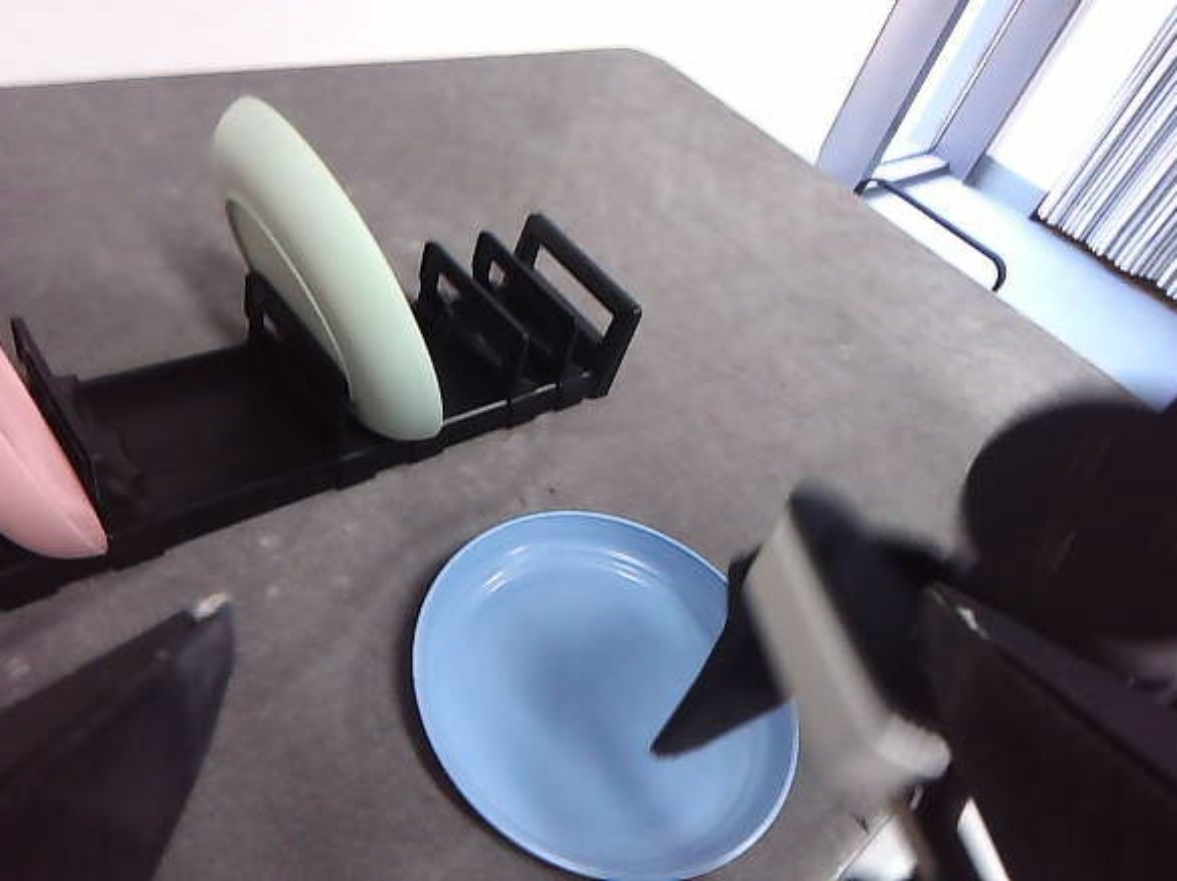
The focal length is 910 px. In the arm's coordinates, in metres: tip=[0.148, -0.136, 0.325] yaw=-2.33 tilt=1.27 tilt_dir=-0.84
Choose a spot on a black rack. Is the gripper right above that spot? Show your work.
Black rack: at (186, 447)
Going straight down, the gripper lands: below the image
Error right in the image ≈ -0.153 m
Error up in the image ≈ 0.303 m
Image right, in the arm's axes = (cos(yaw), sin(yaw)) = (cos(-2.33), sin(-2.33)) = (-0.688, -0.725)
Image up, in the arm's axes = (-sin(yaw), cos(yaw)) = (0.725, -0.688)
Move = error right × image right + error up × image up = -0.153 × (-0.688, -0.725) + 0.303 × (0.725, -0.688) = (0.325, -0.098) m
Goal = tip + move = (0.148, -0.136) + (0.325, -0.098) = (0.473, -0.234) m
Distance to move = √(0.325² + (-0.098)²) = 0.339 m
Lined up (within 0.02 m)? 0.339 ≥ 0.02, so no
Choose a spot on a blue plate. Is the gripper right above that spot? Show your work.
Blue plate: at (566, 630)
Going straight down, the gripper lands: below the image
Error right in the image ≈ 0.068 m
Error up in the image ≈ 0.231 m
Image right, in the arm's axes = (cos(yaw), sin(yaw)) = (cos(-2.33), sin(-2.33)) = (-0.688, -0.725)
Image up, in the arm's axes = (-sin(yaw), cos(yaw)) = (0.725, -0.688)
Move = error right × image right + error up × image up = 0.068 × (-0.688, -0.725) + 0.231 × (0.725, -0.688) = (0.121, -0.208) m
Goal = tip + move = (0.148, -0.136) + (0.121, -0.208) = (0.269, -0.344) m
Distance to move = √(0.121² + (-0.208)²) = 0.241 m
Lined up (within 0.02 m)? 0.241 ≥ 0.02, so no
